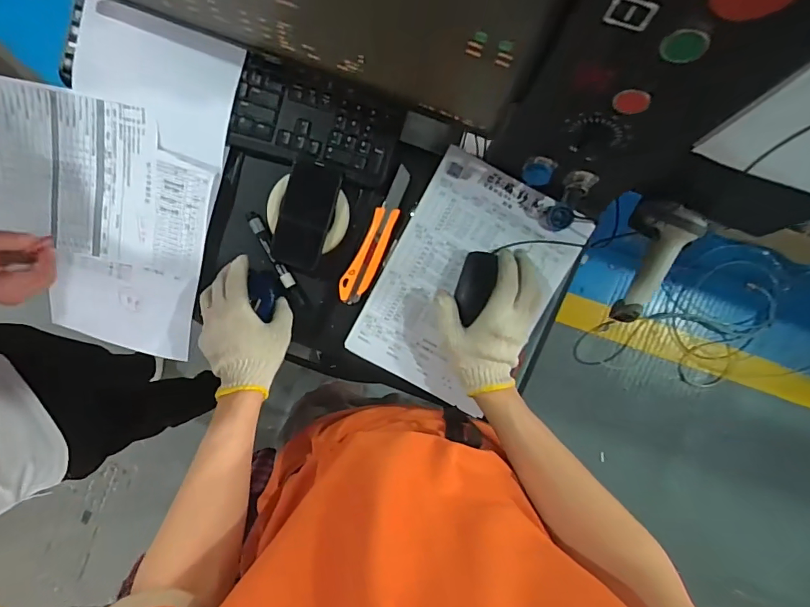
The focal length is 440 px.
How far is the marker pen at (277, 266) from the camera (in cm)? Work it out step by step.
Edges: (250, 212), (302, 304)
True size parallel to the image plane ≈ 14.3 cm
Size in pixels = √((302 - 250)² + (304 - 212)²) = 106 px
Distance = focal length × true size / size in pixels = 440 × 14.3 / 106 = 59.4 cm
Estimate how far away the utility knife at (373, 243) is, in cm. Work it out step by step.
Edges: (409, 173), (344, 303)
True size parallel to the image plane ≈ 19.2 cm
Size in pixels = √((409 - 344)² + (303 - 173)²) = 145 px
Distance = focal length × true size / size in pixels = 440 × 19.2 / 145 = 58.3 cm
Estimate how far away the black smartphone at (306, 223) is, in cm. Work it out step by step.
Edges: (320, 164), (288, 268)
True size parallel to the image plane ≈ 14.2 cm
Size in pixels = √((320 - 288)² + (268 - 164)²) = 109 px
Distance = focal length × true size / size in pixels = 440 × 14.2 / 109 = 57.3 cm
